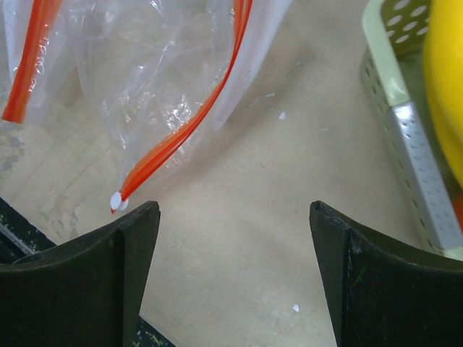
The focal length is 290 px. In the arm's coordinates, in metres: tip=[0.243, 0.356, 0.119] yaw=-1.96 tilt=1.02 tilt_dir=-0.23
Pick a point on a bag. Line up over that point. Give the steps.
Bag: at (163, 64)
Going straight down, the gripper lands at: (264, 207)
Offset right in the picture ≈ -0.096 m
Offset up in the picture ≈ 0.139 m
Picture right, in the arm's axes = (cos(yaw), sin(yaw)) = (cos(-1.96), sin(-1.96)) = (-0.379, -0.925)
Picture up, in the arm's axes = (-sin(yaw), cos(yaw)) = (0.925, -0.379)
Move = offset right × picture right + offset up × picture up = -0.096 × (-0.379, -0.925) + 0.139 × (0.925, -0.379) = (0.165, 0.036) m
Goal = tip + move = (0.243, 0.356) + (0.165, 0.036) = (0.408, 0.392) m
Length of the move = √(0.165² + 0.036²) = 0.169 m
Lined up before the move (within 0.02 m)? 0.169 ≥ 0.02, so no
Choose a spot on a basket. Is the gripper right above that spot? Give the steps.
Basket: at (394, 23)
Going straight down, the gripper lands at: (264, 207)
Offset right in the picture ≈ 0.096 m
Offset up in the picture ≈ 0.117 m
Picture right, in the arm's axes = (cos(yaw), sin(yaw)) = (cos(-1.96), sin(-1.96)) = (-0.379, -0.925)
Picture up, in the arm's axes = (-sin(yaw), cos(yaw)) = (0.925, -0.379)
Move = offset right × picture right + offset up × picture up = 0.096 × (-0.379, -0.925) + 0.117 × (0.925, -0.379) = (0.072, -0.133) m
Goal = tip + move = (0.243, 0.356) + (0.072, -0.133) = (0.315, 0.223) m
Length of the move = √(0.072² + (-0.133)²) = 0.151 m
Lined up (within 0.02 m)? 0.151 ≥ 0.02, so no
